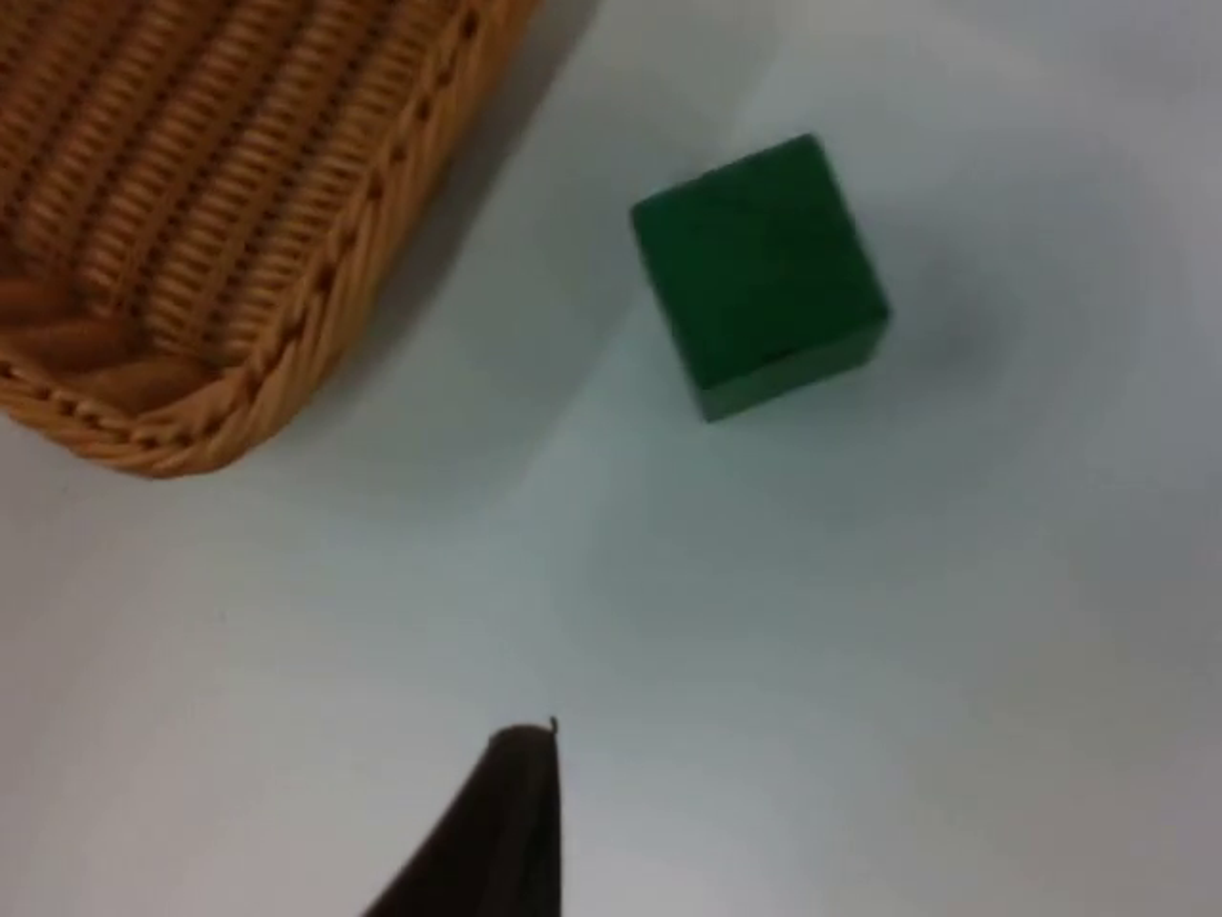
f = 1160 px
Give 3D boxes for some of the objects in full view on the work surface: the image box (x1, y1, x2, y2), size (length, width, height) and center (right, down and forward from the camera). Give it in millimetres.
green cube: [632, 136, 890, 420], [51, 48, 50], [37, -41, 300] mm

